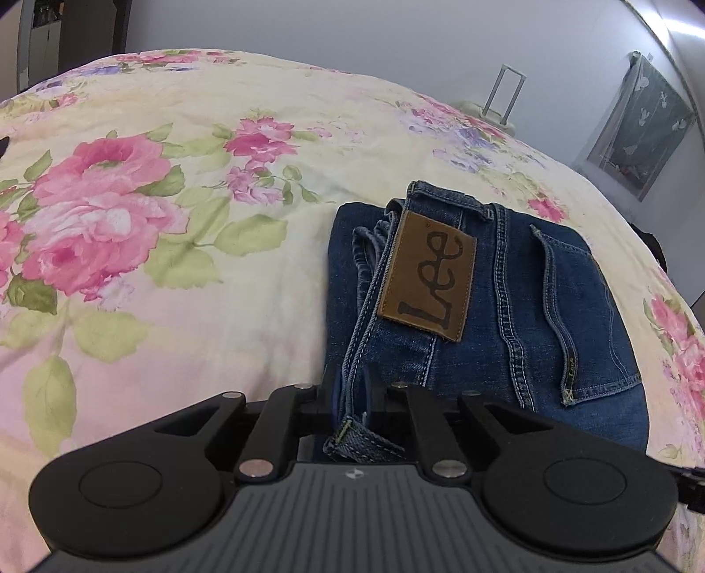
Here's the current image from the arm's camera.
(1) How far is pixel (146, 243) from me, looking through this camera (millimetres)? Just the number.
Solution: 182
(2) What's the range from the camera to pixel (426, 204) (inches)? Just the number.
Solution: 7.9
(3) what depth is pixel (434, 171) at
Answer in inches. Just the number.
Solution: 15.4
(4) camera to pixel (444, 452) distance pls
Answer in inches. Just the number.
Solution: 2.5
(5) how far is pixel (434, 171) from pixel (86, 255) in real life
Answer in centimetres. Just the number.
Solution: 38.4
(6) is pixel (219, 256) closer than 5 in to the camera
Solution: no
